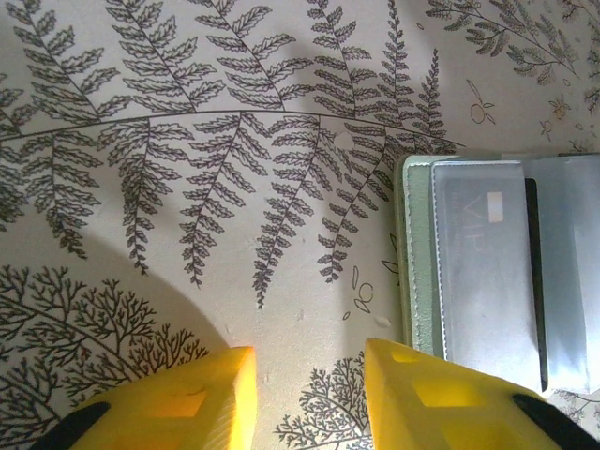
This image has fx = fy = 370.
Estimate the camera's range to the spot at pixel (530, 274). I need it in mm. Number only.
142
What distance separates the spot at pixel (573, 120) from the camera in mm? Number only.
182
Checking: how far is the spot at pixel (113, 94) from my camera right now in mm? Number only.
81
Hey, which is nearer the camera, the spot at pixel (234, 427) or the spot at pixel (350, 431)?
spot at pixel (234, 427)
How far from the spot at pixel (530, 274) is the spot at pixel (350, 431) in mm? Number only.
93
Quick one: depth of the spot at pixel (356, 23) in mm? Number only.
116
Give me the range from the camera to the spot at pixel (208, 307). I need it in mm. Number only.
90
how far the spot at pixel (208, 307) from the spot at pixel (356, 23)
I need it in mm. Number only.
98
